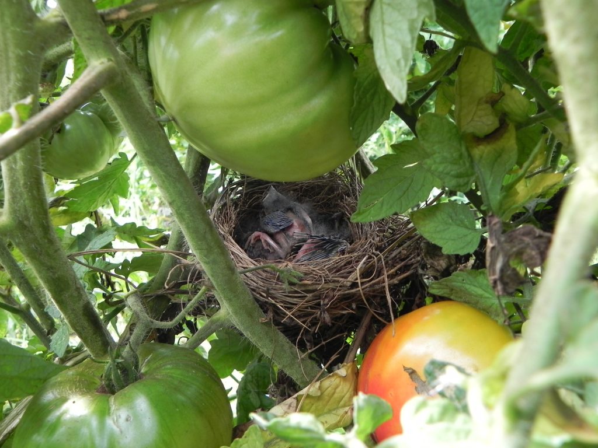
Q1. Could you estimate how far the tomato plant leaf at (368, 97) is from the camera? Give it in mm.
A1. 433 millimeters

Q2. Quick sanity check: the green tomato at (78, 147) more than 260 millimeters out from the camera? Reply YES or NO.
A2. YES

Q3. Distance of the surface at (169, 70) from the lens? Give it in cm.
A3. 42.8 centimeters

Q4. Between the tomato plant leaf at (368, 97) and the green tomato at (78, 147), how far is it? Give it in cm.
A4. 21.5 centimeters

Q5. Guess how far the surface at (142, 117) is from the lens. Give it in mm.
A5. 402 millimeters

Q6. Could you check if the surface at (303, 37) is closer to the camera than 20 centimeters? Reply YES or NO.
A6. NO

